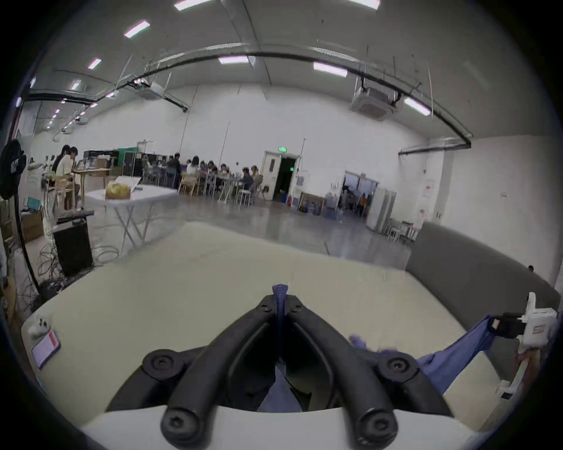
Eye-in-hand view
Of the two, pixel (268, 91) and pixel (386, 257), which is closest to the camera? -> Pixel (386, 257)
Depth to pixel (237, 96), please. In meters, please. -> 6.14 m
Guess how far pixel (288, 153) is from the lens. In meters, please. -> 6.80 m
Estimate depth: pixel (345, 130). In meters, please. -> 6.31 m
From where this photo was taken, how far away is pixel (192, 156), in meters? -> 6.99 m
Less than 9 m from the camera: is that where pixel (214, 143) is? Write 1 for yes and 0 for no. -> 1
